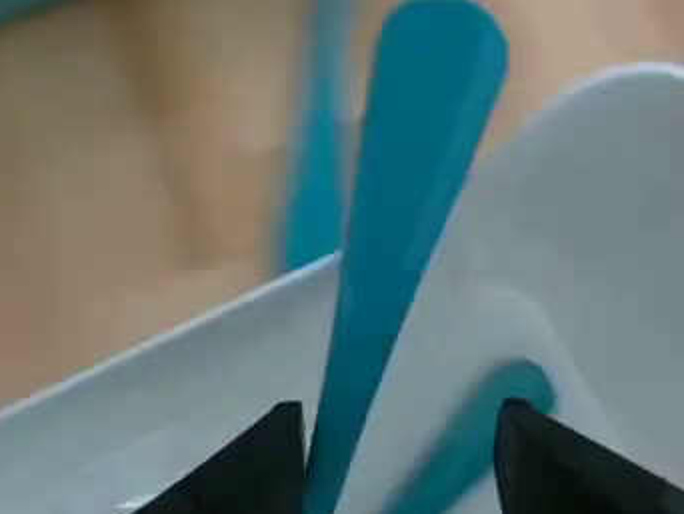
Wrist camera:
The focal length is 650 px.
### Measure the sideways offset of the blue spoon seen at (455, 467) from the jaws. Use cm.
Approximately 1.5 cm right.

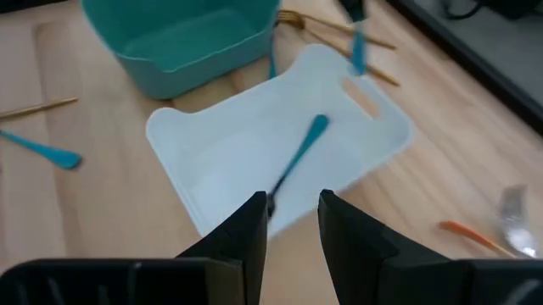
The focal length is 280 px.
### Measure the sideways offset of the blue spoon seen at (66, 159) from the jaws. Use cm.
Approximately 22.4 cm left.

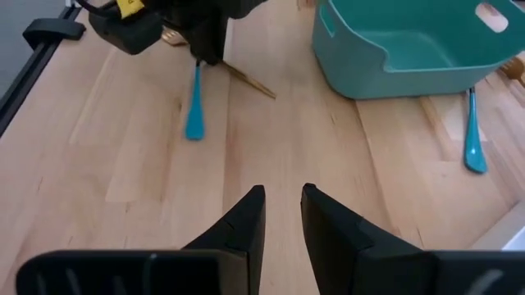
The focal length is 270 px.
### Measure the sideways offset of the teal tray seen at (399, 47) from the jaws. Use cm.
Approximately 17.2 cm right.

